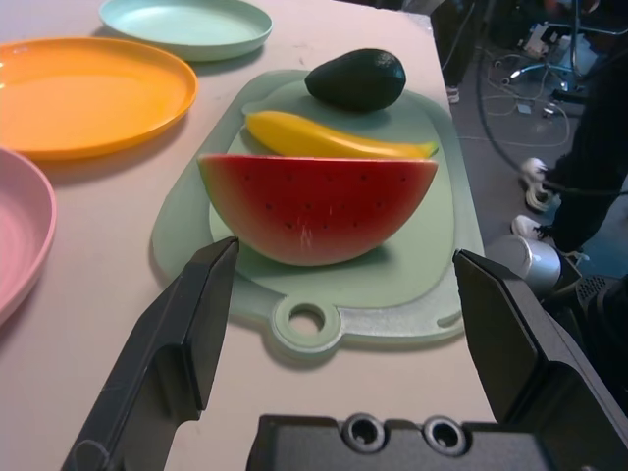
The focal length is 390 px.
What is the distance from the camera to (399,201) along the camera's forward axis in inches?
8.16

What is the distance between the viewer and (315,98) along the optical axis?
383mm

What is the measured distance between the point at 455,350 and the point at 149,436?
0.514 feet

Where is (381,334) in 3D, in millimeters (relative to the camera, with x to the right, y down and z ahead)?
(33, 47, 189)

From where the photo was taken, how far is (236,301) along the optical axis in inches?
7.72

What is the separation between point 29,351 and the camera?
0.558 feet

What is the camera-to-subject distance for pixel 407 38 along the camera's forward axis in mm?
567

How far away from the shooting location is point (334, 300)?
0.20 metres

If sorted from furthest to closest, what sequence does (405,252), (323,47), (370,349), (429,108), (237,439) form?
(323,47)
(429,108)
(405,252)
(370,349)
(237,439)

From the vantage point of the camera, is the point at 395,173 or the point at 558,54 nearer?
the point at 395,173

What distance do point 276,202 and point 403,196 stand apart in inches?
2.69

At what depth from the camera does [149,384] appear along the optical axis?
74 millimetres

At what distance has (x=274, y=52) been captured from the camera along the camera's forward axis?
0.47 m

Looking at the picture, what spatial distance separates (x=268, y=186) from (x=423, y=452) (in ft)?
0.48

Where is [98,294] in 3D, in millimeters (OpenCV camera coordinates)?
(-109, 29, 195)

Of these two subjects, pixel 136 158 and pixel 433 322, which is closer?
pixel 433 322

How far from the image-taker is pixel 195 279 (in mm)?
96

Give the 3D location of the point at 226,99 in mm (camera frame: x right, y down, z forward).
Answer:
(-83, -130, 363)

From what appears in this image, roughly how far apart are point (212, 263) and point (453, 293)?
6.05 inches

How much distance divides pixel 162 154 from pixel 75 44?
0.611 ft

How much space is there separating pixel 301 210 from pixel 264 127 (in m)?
0.14

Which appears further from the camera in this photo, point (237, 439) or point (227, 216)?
point (227, 216)

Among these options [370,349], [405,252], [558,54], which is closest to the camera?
[370,349]
